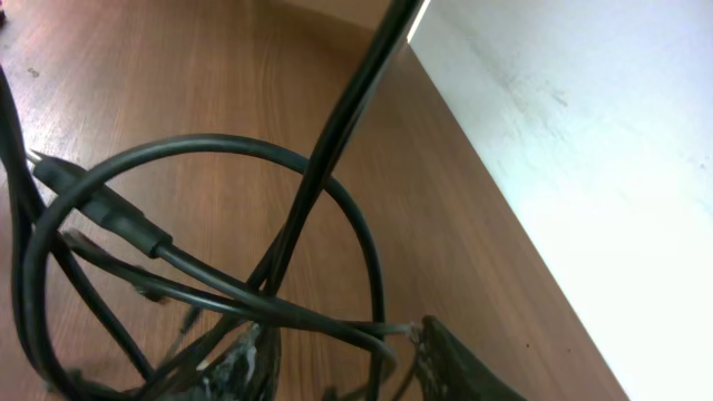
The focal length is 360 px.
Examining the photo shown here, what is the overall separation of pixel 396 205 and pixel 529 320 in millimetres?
227

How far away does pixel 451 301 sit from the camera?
433mm

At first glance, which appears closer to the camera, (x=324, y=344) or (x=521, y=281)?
(x=324, y=344)

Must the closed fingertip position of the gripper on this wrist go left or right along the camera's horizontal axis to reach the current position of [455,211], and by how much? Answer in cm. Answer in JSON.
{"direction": "right", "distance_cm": 15.6}

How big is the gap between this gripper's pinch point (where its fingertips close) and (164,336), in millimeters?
261

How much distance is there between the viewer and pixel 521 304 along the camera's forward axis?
0.475 m

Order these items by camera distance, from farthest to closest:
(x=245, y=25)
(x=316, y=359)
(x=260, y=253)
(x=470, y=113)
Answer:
(x=470, y=113) → (x=245, y=25) → (x=260, y=253) → (x=316, y=359)

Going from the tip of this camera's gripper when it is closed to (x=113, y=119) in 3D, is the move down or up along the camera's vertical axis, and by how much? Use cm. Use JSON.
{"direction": "up", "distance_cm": 12.9}

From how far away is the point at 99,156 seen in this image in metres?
0.381

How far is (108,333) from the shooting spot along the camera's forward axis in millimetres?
278

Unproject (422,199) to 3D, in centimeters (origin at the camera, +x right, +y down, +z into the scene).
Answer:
(10.4, 0.0, 54.5)

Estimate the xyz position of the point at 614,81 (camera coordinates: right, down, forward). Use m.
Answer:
(0.358, -0.163, 0.492)

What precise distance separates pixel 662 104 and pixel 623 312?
0.263 m

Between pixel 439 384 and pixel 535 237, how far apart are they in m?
0.578

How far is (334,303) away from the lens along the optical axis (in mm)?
372

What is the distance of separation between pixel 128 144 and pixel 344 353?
0.328 meters

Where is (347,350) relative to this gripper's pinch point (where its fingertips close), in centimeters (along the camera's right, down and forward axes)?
(-0.6, 10.8, 24.8)

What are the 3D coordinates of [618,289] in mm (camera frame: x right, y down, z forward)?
(343, 115, 463)

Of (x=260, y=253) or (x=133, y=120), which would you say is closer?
(x=260, y=253)

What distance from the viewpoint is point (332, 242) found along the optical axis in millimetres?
424

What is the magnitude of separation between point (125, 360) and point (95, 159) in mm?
218

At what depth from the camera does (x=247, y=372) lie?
0.217 feet

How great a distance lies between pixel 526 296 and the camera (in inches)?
19.24

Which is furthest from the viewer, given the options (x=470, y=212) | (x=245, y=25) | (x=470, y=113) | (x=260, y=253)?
(x=470, y=113)

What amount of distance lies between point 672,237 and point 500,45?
0.443 m

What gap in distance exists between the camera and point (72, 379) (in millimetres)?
251
